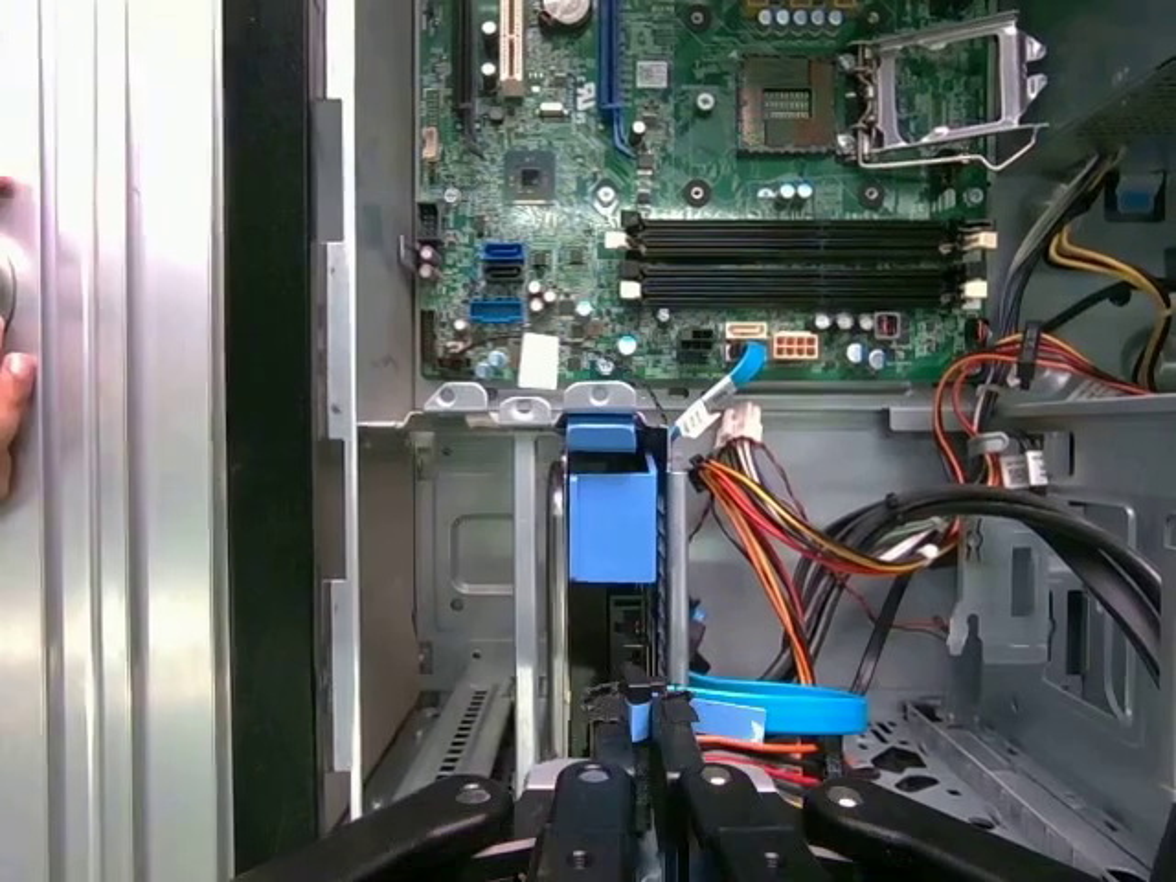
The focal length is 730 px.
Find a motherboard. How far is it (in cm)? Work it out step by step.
Position in the image: (647, 193)
Edge pixels: (418, 193), (987, 193)
Apparent size = 987 - 418 = 569 px
True size ≈ 24.8 cm
Distance from the camera = focal length * true size / apparent size = 730 * 24.8 / 569 = 31.8 cm
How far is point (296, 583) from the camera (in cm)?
16.1
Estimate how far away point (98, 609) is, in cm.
33.9
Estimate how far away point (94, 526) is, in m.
0.339
